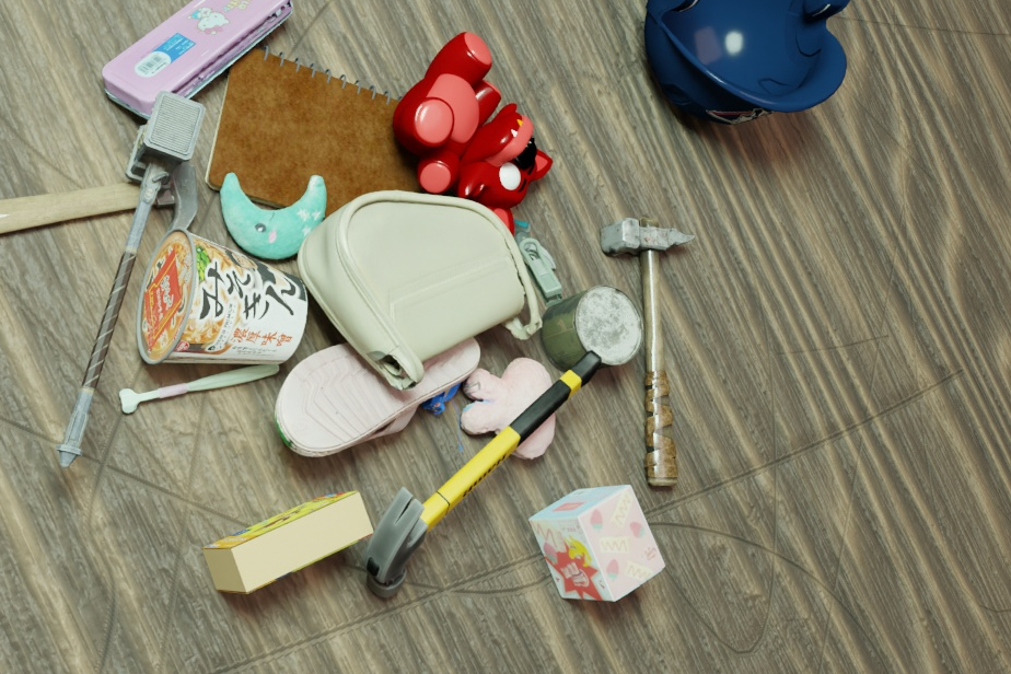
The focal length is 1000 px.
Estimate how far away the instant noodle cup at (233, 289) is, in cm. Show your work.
Edge pixels: (138, 299), (308, 299)
Actual size parallel to the image plane ≈ 15.5 cm
Size in pixels = 308 − 138 = 170 px
Distance = focal length × actual size / size in pixels = 1000 × 15.5 / 170 = 91.2 cm
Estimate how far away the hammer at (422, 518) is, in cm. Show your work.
Edge pixels: (594, 353), (374, 595)
Actual size parallel to the image plane ≈ 31.6 cm
Size in pixels = √((594 − 374)² + (595 − 353)²) = 327 px
Distance = focal length × actual size / size in pixels = 1000 × 31.6 / 327 = 96.6 cm
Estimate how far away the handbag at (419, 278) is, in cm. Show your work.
Edge pixels: (325, 314), (513, 235)
Actual size parallel to the image plane ≈ 20.2 cm
Size in pixels = √((513 − 325)² + (314 − 235)²) = 204 px
Distance = focal length × actual size / size in pixels = 1000 × 20.2 / 204 = 99.0 cm
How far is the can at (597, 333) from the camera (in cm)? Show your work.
Edge pixels: (539, 330), (642, 329)
Actual size parallel to the image plane ≈ 11.5 cm
Size in pixels = √((642 − 539)² + (330 − 329)²) = 103 px
Distance = focal length × actual size / size in pixels = 1000 × 11.5 / 103 = 111.7 cm
